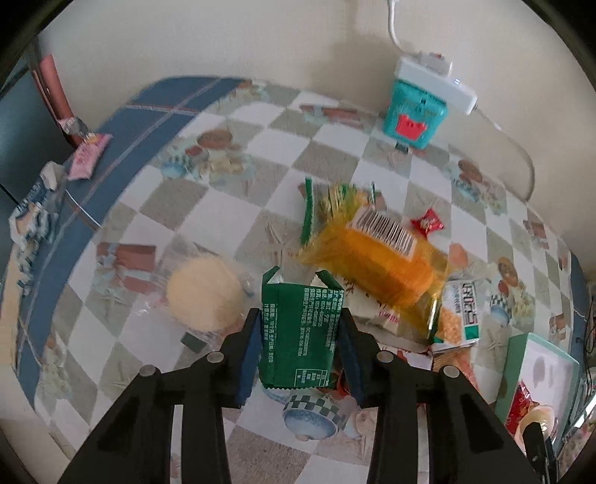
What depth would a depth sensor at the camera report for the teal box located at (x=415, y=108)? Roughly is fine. 9 inches.
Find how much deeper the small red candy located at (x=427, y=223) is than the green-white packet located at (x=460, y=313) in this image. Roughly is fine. 2 inches.
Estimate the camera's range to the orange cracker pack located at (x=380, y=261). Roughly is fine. 6 inches.
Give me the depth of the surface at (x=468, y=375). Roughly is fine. 5 inches.
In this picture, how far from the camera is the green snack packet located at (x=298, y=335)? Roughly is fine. 4 inches.
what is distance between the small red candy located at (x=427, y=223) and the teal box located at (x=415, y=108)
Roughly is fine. 6 inches.
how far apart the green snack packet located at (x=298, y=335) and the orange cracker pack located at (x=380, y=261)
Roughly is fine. 3 inches.
